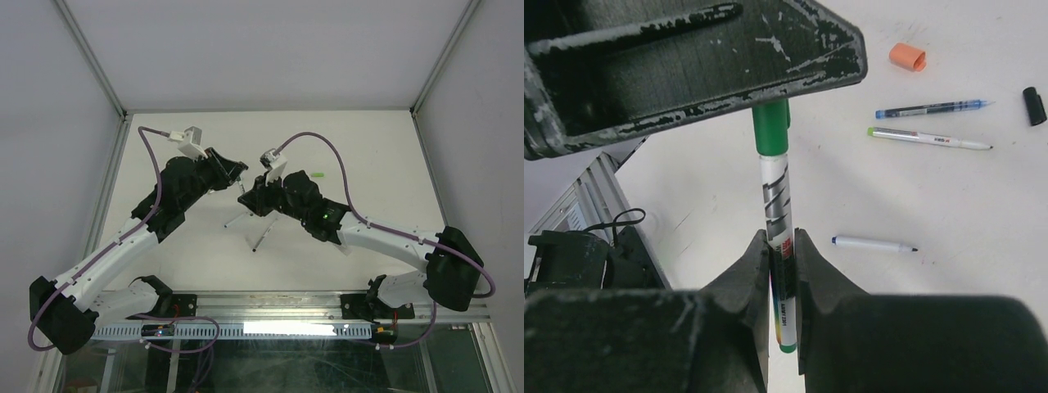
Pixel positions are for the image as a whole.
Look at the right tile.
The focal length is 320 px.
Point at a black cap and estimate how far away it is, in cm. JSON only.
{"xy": [1034, 104], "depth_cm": 31.2}
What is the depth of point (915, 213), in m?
0.329
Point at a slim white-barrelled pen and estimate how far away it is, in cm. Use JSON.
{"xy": [776, 196], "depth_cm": 11.1}
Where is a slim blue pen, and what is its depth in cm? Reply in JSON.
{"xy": [934, 108], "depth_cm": 35.5}
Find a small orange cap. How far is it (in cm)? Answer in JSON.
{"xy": [907, 57], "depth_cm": 38.4}
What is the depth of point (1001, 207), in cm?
29.7
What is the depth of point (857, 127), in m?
0.397
